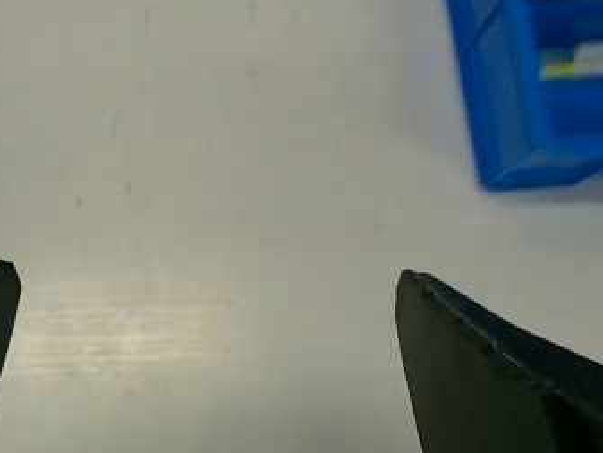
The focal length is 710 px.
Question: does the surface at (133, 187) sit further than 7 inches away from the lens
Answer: Yes.

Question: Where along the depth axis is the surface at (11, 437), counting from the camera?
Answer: About 13.8 inches.

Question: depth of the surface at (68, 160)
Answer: About 15.1 inches.

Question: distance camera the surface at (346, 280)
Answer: About 15.4 inches.

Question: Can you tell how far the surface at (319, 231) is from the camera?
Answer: About 15.5 inches.

